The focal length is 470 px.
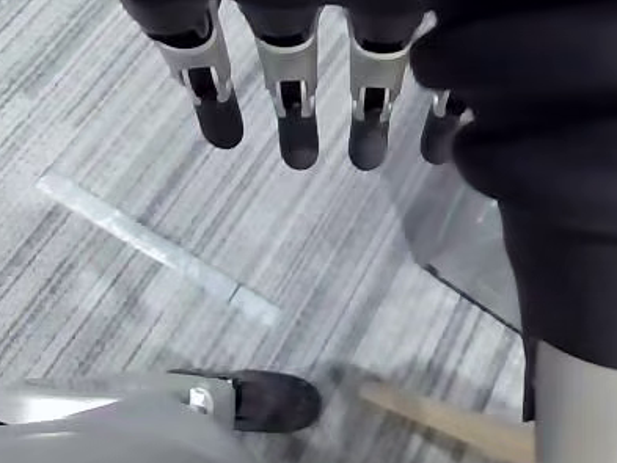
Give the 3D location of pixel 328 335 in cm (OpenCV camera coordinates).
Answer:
(2.8, 13.5, 62.7)

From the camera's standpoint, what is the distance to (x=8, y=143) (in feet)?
2.015

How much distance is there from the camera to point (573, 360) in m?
0.070

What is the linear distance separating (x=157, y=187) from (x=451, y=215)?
39.2 centimetres

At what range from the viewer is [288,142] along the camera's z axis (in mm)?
173

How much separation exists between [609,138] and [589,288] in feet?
0.074

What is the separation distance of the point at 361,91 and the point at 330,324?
0.522 m

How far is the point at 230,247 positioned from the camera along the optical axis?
627 millimetres

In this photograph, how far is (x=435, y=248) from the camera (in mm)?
646

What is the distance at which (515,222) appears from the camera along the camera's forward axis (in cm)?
6.0

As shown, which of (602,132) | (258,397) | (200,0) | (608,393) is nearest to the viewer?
(602,132)

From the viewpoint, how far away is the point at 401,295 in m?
0.653

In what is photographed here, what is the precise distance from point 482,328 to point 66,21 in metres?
0.682

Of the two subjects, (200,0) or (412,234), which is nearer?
(200,0)

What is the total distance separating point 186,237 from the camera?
0.622 m

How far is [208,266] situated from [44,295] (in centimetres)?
17.0

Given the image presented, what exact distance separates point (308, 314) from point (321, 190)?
0.169 m

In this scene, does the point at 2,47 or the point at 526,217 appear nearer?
the point at 526,217

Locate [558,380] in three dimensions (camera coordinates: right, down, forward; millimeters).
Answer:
(42, 25, 75)

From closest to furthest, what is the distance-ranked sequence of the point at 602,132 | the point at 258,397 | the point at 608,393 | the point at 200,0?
1. the point at 602,132
2. the point at 608,393
3. the point at 200,0
4. the point at 258,397

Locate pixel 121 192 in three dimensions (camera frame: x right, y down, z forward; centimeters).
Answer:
(-21.9, -4.8, 62.1)

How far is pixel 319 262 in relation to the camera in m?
0.642

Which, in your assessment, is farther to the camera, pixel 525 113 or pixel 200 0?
pixel 200 0
